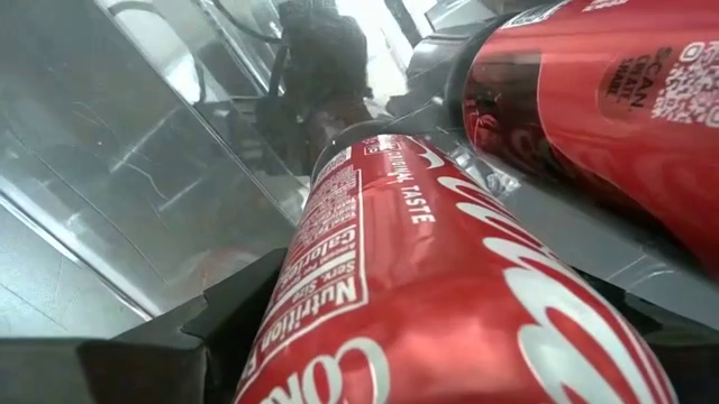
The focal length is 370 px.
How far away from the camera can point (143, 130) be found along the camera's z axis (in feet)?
0.441

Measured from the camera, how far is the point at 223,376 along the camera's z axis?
0.222ft

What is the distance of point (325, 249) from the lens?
7.2 centimetres

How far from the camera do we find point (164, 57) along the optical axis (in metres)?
0.125

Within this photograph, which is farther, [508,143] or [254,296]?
[508,143]

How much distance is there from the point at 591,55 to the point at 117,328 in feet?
0.685

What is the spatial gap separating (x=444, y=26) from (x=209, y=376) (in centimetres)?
12.5

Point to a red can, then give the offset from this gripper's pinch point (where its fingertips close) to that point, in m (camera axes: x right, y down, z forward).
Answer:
[451,326], offset (0.001, -0.002, -0.061)

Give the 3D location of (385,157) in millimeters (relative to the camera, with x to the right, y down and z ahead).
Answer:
(6, -13, 106)

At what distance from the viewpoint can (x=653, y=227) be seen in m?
0.071

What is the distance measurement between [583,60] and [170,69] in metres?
0.126

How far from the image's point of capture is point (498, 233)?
0.220ft

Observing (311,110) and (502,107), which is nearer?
(502,107)

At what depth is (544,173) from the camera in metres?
0.097

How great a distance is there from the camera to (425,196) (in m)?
0.080

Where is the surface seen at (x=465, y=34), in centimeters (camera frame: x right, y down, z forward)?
(3.4, -5.8, 12.3)

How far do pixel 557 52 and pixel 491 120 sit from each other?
26 mm

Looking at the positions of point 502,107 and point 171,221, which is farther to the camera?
point 171,221
